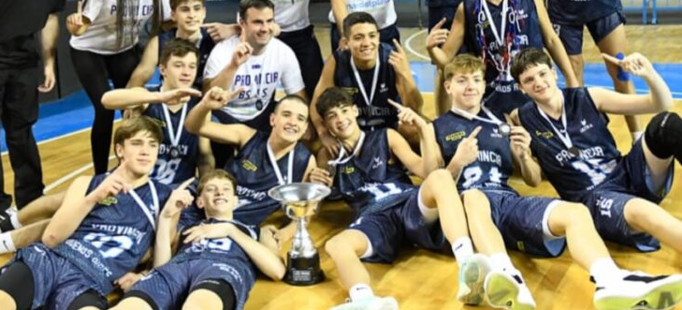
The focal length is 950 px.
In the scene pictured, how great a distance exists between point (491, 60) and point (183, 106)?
1891mm

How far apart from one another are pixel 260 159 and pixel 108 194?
1149 millimetres

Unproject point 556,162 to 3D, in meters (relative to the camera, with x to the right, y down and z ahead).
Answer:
(1.08, 0.04, 4.79)

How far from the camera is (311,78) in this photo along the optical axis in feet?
21.1

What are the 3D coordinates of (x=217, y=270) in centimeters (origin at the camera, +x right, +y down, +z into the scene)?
(-50, 47, 388)

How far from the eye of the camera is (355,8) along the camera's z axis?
20.4ft

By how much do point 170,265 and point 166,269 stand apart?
40 millimetres

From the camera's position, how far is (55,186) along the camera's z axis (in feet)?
21.4

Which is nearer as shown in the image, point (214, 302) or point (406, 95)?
point (214, 302)

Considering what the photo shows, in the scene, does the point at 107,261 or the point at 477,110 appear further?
the point at 477,110

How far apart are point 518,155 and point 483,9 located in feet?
4.49

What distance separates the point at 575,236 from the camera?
4078 mm

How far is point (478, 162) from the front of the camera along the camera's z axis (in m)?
4.91

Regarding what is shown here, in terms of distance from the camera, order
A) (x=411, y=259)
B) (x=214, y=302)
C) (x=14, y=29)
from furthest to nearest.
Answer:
(x=14, y=29)
(x=411, y=259)
(x=214, y=302)

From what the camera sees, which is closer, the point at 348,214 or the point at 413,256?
the point at 413,256

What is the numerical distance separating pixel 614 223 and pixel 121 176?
7.41ft

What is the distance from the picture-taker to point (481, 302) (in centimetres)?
402

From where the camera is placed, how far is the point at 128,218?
4253 millimetres

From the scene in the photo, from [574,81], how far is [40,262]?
3.37 meters

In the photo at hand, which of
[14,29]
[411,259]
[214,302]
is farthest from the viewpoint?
[14,29]

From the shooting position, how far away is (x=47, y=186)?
256 inches

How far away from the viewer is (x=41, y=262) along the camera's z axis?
3.91 metres

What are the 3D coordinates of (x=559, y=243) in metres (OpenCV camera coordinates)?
(1.02, 0.41, 4.43)
